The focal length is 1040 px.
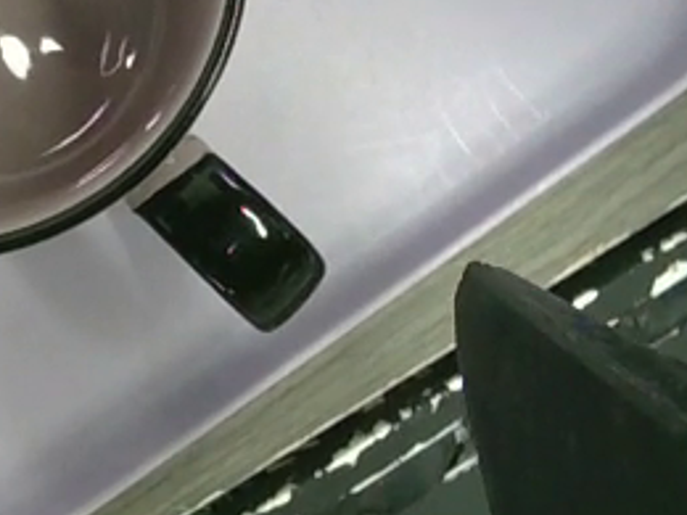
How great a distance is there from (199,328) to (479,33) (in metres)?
0.092

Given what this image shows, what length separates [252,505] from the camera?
240mm

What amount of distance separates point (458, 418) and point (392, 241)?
4.4cm

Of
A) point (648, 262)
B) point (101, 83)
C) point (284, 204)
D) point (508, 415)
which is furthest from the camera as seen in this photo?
point (648, 262)

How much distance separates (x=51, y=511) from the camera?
22.4 centimetres

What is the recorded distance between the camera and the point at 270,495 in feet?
0.791

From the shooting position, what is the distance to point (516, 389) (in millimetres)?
131

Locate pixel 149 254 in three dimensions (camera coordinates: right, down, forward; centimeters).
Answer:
(-4.3, -0.1, 22.7)

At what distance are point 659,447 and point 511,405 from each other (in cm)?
3.8

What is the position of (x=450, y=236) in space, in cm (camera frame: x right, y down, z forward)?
(2.3, -0.5, 23.7)

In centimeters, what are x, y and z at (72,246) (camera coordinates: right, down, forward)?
(-6.0, -0.2, 22.3)

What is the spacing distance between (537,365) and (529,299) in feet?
0.036

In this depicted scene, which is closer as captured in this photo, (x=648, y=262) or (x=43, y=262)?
(x=43, y=262)

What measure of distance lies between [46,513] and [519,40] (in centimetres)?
15.0

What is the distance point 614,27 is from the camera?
0.813ft

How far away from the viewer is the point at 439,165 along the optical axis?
0.241m

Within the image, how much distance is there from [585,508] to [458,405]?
13.9cm

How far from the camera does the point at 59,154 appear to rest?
0.207 meters

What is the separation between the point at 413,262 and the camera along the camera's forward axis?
237 millimetres

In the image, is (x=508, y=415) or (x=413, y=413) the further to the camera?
(x=413, y=413)

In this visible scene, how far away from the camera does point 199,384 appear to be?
0.231m

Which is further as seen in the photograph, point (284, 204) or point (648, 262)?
point (648, 262)

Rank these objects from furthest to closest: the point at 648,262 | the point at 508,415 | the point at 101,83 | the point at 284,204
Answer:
1. the point at 648,262
2. the point at 284,204
3. the point at 101,83
4. the point at 508,415
